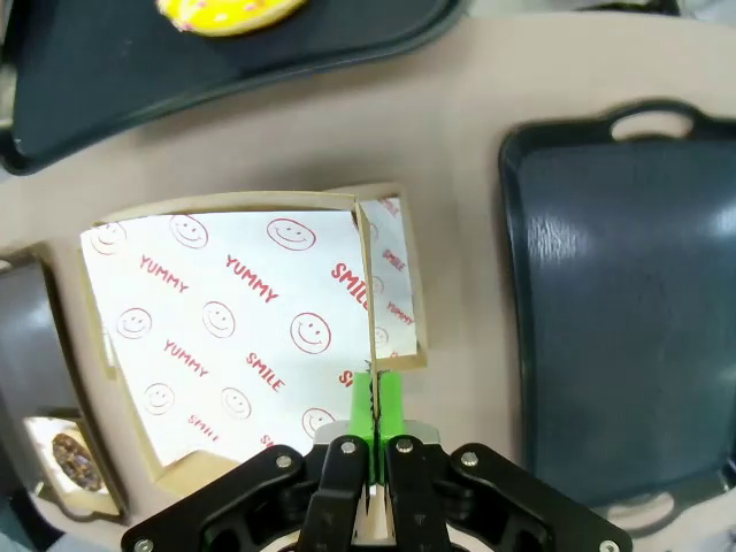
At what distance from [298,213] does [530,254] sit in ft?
0.760

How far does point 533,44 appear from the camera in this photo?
0.274m

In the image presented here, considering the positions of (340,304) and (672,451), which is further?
(672,451)

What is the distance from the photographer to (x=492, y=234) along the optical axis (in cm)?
31.4

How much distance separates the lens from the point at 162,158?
0.341m

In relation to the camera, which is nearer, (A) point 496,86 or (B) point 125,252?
(B) point 125,252

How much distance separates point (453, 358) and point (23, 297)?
1.725 ft

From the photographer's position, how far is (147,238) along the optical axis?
0.452 feet

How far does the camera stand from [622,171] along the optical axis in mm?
287

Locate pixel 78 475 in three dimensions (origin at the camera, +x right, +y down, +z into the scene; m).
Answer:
(-0.392, 0.253, 0.415)

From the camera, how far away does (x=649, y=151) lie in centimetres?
28.0

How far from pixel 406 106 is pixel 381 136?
0.031 m

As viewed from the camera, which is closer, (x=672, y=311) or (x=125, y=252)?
(x=125, y=252)

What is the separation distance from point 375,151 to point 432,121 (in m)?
0.051

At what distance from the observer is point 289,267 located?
139mm

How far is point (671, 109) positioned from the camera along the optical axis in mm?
259

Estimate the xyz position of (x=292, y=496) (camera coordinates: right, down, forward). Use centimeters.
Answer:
(-2.0, 5.2, 9.2)

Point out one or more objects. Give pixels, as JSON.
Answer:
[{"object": "box wall", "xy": [372, 342]}, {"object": "yellow donut", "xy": [230, 12]}]
